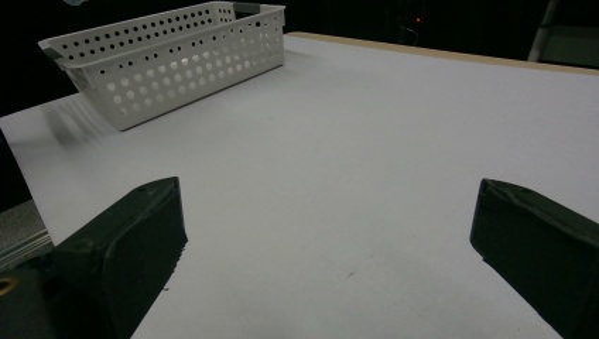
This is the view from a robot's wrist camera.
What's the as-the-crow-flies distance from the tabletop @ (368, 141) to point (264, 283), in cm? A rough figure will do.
approximately 17 cm
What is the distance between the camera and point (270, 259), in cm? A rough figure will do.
approximately 20 cm
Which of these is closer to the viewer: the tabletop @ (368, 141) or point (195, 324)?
point (195, 324)
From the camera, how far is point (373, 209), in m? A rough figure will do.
approximately 0.23 m
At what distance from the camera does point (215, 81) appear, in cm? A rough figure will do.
approximately 43 cm
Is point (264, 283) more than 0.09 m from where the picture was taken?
yes
